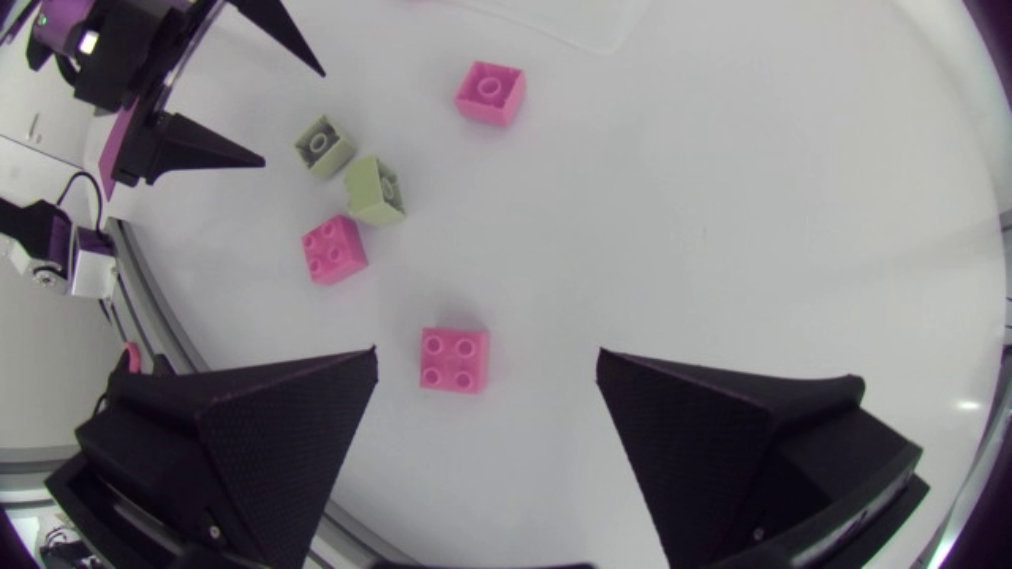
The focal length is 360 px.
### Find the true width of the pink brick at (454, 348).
3.2 cm

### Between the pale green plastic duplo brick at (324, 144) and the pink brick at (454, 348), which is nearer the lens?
the pink brick

